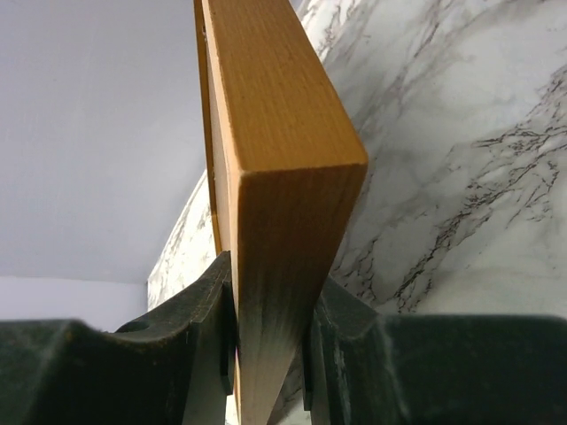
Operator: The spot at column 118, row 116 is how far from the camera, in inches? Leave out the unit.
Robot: 22.3
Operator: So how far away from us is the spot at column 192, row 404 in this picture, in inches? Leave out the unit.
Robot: 2.6
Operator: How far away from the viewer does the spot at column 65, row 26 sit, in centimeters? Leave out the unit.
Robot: 44.8
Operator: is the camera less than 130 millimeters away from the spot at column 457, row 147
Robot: no
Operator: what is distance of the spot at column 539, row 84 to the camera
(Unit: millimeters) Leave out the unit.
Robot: 214
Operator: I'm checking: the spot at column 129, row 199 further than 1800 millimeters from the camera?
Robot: no
